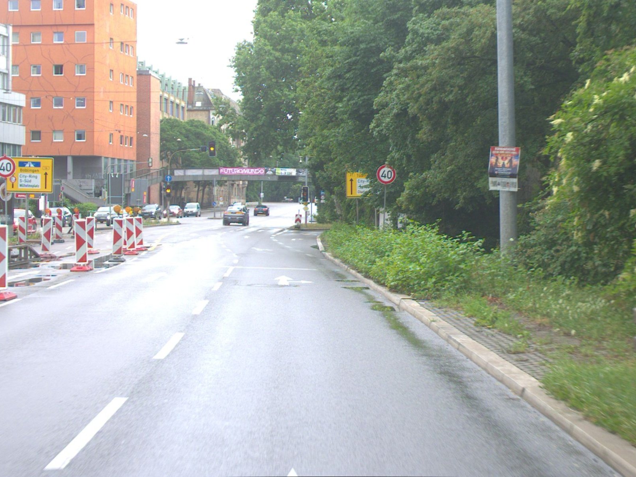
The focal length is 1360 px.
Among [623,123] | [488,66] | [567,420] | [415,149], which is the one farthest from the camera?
[415,149]

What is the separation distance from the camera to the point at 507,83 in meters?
30.3

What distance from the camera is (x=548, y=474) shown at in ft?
26.3

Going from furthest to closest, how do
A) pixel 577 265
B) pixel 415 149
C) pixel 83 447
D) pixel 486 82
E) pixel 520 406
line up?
pixel 415 149 > pixel 486 82 > pixel 577 265 > pixel 520 406 > pixel 83 447

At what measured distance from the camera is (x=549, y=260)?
24200mm

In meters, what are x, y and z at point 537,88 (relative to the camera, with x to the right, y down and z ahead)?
(5.16, -3.51, 31.97)

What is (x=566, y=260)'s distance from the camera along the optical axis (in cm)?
2402

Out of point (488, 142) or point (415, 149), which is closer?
point (488, 142)

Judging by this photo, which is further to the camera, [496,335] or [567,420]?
[496,335]

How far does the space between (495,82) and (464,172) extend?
5.51 metres

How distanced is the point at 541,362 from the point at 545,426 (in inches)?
139

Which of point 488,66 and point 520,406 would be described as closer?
point 520,406

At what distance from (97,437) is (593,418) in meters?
3.46

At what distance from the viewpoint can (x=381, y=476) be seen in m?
7.81

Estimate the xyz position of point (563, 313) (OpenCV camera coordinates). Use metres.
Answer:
(3.44, 1.04, 19.03)

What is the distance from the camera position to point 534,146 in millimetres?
30362

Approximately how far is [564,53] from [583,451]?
24914 millimetres

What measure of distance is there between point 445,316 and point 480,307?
52cm

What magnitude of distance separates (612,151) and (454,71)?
39.4 ft

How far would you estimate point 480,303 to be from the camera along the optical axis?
794 inches

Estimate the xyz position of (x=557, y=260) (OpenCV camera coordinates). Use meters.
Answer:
(4.26, 0.38, 24.25)

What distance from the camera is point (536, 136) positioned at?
31347mm

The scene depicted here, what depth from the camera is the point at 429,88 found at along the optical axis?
30668mm
